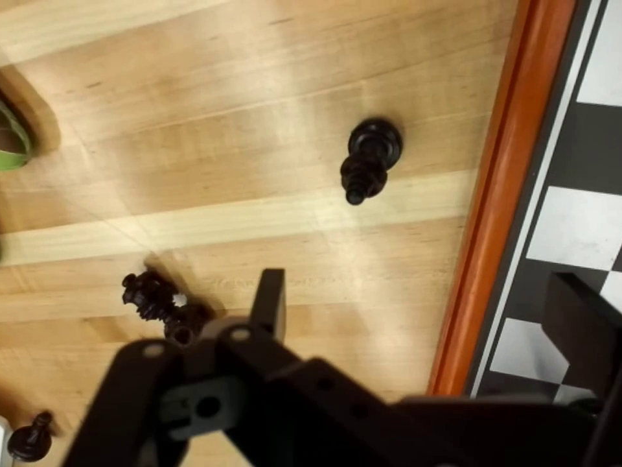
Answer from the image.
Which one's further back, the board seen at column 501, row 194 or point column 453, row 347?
That would be point column 453, row 347.
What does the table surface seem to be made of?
It seems to be made of light-coloured wood.
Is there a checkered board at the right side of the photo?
Yes, part of a black and white checkered board is there.
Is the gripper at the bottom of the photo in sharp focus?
No, it's blurry.
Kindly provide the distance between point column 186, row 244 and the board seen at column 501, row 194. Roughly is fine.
About 20 cm apart.
